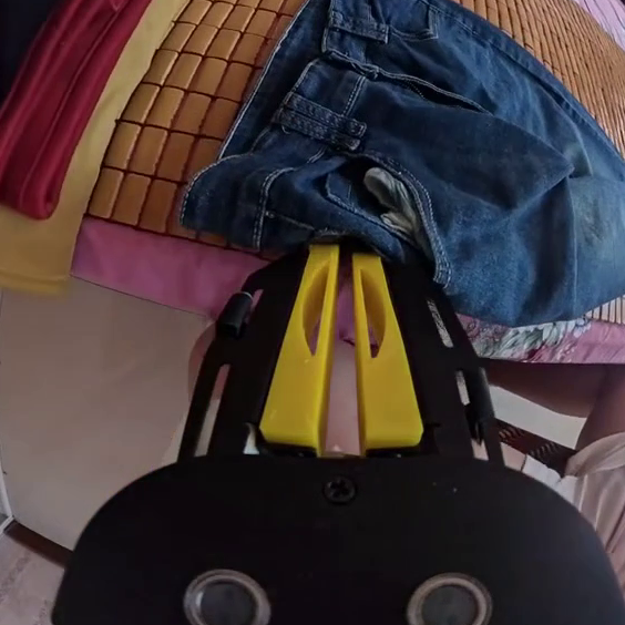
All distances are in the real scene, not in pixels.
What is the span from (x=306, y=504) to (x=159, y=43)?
35.3 cm

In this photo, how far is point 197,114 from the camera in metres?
0.229

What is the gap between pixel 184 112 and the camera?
22.7 centimetres

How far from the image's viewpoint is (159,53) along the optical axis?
21.3cm

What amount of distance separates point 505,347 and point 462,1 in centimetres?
51.9

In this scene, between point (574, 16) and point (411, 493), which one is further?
point (574, 16)

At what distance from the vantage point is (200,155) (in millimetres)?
234

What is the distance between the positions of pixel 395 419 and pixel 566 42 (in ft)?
2.660

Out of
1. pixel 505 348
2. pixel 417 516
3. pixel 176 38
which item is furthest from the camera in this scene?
pixel 505 348

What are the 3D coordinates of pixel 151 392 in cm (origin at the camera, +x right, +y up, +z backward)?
(-43.1, -22.9, -79.0)

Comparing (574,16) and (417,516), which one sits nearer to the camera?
(417,516)

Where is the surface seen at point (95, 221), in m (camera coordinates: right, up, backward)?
(-0.188, 0.067, -0.227)

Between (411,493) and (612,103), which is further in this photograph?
(612,103)

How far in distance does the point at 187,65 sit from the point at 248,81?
0.064 metres

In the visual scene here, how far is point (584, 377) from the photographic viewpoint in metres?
0.571

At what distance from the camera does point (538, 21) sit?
12.46 inches

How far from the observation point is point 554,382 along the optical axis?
64.6 centimetres

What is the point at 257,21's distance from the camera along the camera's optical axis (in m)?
0.228

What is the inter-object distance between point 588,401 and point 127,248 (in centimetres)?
91.0

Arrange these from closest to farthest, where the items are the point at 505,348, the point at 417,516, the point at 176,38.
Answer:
the point at 417,516
the point at 176,38
the point at 505,348

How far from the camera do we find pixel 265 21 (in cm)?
23.0

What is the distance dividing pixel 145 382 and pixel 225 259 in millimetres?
693

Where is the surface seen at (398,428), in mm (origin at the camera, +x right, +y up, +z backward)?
(19, -27, -68)
